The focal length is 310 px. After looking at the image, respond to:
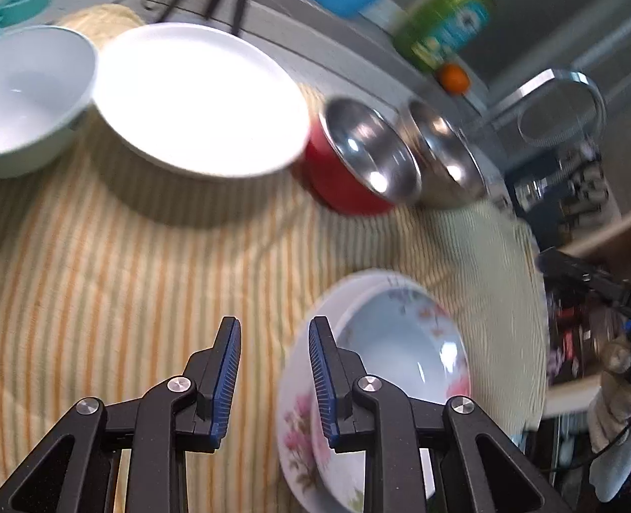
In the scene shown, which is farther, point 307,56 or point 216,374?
point 307,56

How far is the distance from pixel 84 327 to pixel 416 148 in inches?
12.39

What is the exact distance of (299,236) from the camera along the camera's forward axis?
0.237 metres

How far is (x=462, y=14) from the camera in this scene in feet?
1.118

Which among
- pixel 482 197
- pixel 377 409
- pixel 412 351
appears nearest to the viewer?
pixel 377 409

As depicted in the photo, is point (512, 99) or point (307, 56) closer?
point (512, 99)

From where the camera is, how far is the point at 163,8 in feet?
0.794

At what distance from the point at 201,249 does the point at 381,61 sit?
44.4 cm

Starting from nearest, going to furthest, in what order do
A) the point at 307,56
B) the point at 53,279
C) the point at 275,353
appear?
the point at 53,279 → the point at 275,353 → the point at 307,56

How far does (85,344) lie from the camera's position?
0.127 metres

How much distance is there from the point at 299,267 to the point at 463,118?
53.8 centimetres

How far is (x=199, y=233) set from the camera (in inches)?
7.45

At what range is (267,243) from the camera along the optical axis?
0.216 m

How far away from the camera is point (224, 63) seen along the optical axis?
0.240 metres

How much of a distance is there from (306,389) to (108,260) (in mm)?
139

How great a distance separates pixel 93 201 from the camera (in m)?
0.152

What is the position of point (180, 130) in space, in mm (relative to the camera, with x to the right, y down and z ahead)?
(-100, -96, 204)

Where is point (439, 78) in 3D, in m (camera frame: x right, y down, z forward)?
(0.258, -0.347, 0.507)

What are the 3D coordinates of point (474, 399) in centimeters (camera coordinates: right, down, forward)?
(20.2, 17.6, 31.9)

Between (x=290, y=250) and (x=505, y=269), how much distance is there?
1.452 feet

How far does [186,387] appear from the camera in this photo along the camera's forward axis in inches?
2.91

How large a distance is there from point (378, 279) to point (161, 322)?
0.504 feet
